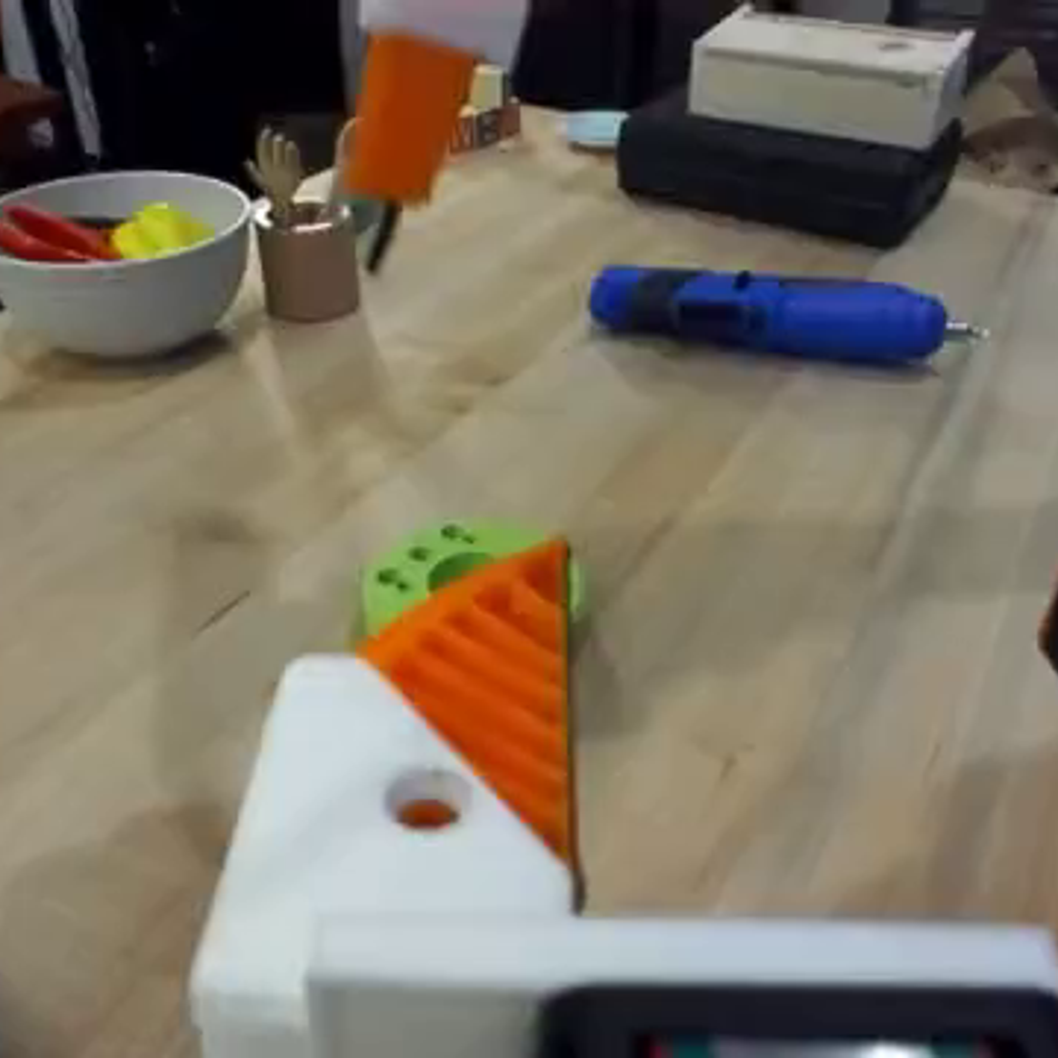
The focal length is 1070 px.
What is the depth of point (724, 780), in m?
0.371
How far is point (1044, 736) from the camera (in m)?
0.392
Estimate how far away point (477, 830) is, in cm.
13.0
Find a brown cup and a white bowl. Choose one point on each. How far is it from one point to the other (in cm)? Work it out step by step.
Brown cup: at (310, 251), depth ≈ 63.3 cm
White bowl: at (119, 310), depth ≈ 56.6 cm
Difference in the image plane ≈ 9.9 cm
Depth difference = 63.3 - 56.6 = 6.7 cm
Total distance = sqrt(difference in the image plane^2 + depth difference^2) = sqrt(9.9^2 + 6.7^2) = 12.0 cm
